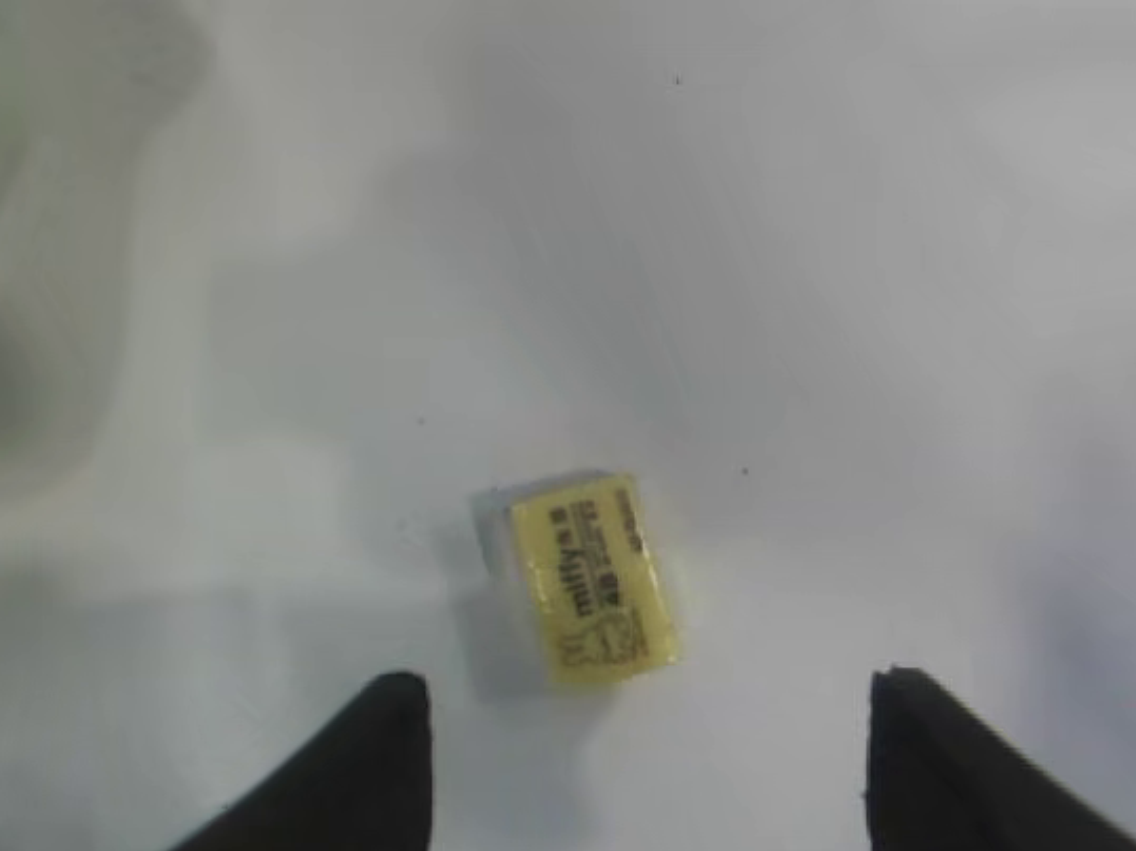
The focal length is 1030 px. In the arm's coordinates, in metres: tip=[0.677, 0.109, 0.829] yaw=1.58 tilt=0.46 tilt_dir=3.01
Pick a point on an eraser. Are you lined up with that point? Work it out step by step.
Eraser: pixel (582, 584)
Spot straight below the gripper: (623, 686)
Gap right in the image ≈ -0.008 m
Gap up in the image ≈ 0.017 m
Image right, in the arm's axes = (cos(yaw), sin(yaw)) = (cos(1.58), sin(1.58)) = (-0.009, 1.000)
Image up, in the arm's axes = (-sin(yaw), cos(yaw)) = (-1.000, -0.009)
Move = gap right × image right + gap up × image up = -0.008 × (-0.009, 1.000) + 0.017 × (-1.000, -0.009) = (-0.017, -0.008) m
Target = tip + move = (0.677, 0.109) + (-0.017, -0.008) = (0.660, 0.101) m
Distance to move = √((-0.017)² + (-0.008)²) = 0.019 m
Lined up (within 0.02 m)? 0.019 < 0.02, so yes
